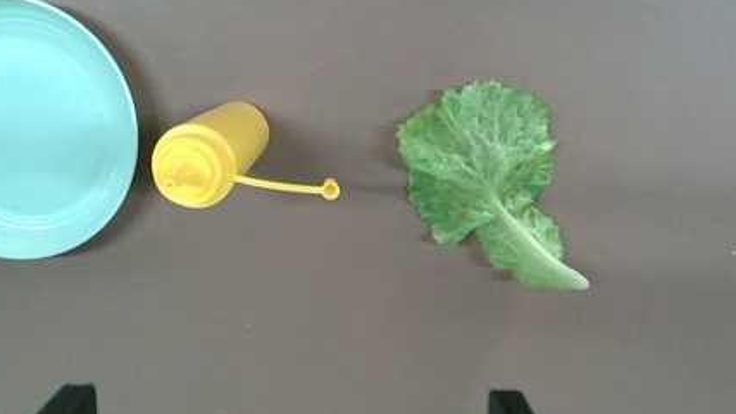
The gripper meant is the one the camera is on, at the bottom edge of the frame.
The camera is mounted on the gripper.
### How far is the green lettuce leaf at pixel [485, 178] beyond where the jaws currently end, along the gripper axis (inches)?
12.7 inches.

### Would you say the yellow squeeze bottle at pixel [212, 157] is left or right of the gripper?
Pretty sure it's left.

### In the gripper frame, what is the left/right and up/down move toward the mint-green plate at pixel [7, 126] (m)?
To line the gripper up with the mint-green plate at pixel [7, 126] in its own frame, it should move 0.244 metres left and 0.046 metres up.

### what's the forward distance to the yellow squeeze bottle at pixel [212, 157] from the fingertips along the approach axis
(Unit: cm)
Still 20.4 centimetres.

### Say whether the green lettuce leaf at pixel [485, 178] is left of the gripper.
No.

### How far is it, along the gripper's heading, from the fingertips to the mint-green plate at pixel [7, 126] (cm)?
Roughly 35.9 centimetres.

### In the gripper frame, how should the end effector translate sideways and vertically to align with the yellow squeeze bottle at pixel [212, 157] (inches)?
Move the gripper 2.3 inches left and 1.5 inches up.

